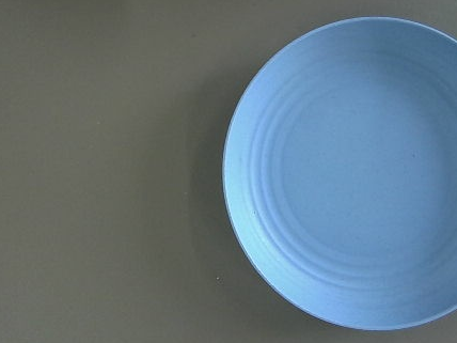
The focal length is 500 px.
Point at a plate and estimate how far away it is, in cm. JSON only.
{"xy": [376, 155], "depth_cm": 38.8}
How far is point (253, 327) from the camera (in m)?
0.38
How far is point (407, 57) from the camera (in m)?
0.38
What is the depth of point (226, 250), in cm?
38.1
